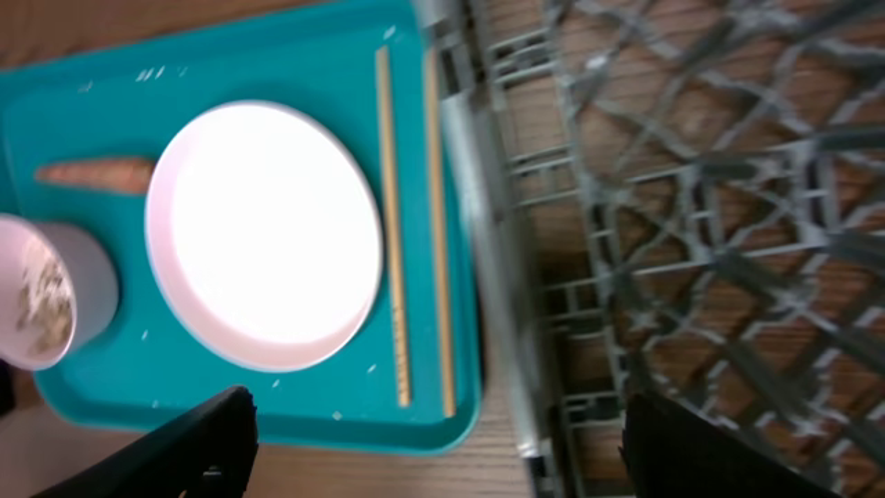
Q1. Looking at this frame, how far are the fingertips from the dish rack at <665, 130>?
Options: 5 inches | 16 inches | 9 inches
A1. 9 inches

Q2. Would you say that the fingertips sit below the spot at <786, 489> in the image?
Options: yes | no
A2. no

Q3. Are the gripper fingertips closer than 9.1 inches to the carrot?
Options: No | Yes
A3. No

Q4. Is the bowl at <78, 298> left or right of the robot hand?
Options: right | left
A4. left

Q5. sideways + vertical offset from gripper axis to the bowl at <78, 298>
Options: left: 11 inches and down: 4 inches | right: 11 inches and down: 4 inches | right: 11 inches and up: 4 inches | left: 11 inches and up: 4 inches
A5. left: 11 inches and down: 4 inches

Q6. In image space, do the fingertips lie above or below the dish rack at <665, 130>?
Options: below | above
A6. below

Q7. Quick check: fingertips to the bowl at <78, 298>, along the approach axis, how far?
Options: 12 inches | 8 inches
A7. 8 inches

